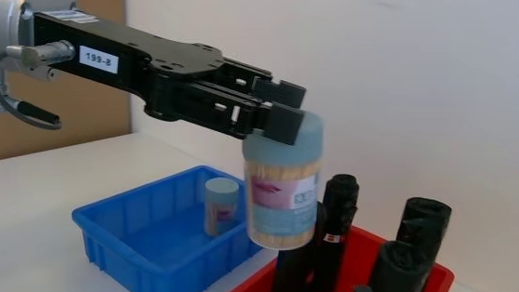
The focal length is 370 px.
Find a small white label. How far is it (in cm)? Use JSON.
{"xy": [91, 57], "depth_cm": 19.4}
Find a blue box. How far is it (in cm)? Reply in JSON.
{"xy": [145, 237], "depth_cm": 54.1}
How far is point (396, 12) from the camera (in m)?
0.484
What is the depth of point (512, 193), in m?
0.463
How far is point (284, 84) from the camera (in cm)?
23.5
